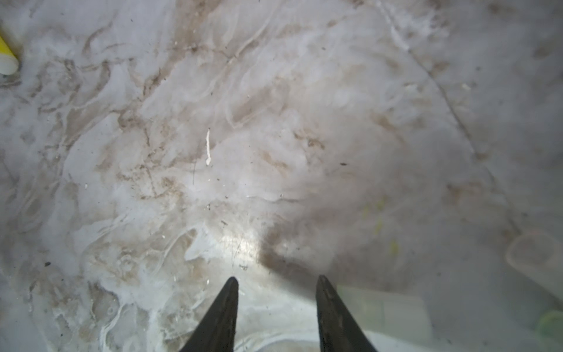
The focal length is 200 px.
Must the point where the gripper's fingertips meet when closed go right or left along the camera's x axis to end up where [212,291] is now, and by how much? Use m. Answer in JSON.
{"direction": "left", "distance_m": 0.039}

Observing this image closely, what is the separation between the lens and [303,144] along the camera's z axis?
0.318 feet

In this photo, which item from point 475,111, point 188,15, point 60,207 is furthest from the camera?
point 60,207

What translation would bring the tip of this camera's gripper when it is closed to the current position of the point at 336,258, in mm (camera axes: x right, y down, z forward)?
(30, -11, 3)

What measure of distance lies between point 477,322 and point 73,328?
0.282 m

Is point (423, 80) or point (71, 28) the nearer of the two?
point (423, 80)

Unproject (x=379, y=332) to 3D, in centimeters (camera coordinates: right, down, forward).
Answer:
(4.9, 7.1, 9.5)

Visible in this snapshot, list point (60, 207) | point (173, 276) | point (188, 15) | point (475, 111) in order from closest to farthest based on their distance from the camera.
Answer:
point (475, 111) < point (188, 15) < point (173, 276) < point (60, 207)

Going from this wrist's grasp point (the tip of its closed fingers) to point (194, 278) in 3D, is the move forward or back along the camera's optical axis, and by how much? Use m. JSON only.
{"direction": "forward", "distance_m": 0.031}

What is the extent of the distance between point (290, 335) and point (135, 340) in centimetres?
12.5

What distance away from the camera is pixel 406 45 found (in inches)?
3.18

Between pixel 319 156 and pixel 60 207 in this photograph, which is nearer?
pixel 319 156

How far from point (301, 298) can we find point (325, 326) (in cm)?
2.8

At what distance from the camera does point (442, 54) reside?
0.078 metres

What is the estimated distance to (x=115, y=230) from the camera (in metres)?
0.143

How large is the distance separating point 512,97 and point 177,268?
18.2 centimetres

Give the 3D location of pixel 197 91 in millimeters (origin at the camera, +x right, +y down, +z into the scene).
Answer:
(-45, -44, 111)

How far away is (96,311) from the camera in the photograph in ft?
0.521

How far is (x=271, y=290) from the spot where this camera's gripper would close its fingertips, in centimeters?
1.9

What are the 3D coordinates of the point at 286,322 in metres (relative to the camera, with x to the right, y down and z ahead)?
(0.005, 0.077, 0.109)

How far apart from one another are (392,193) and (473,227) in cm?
3.2

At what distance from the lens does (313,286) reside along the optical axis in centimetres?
10.2

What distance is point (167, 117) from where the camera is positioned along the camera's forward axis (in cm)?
11.9

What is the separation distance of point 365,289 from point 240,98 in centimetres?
10.9

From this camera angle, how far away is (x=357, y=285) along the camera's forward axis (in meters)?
0.096

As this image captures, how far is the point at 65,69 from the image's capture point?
0.462 ft

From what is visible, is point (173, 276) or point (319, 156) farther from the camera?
point (173, 276)
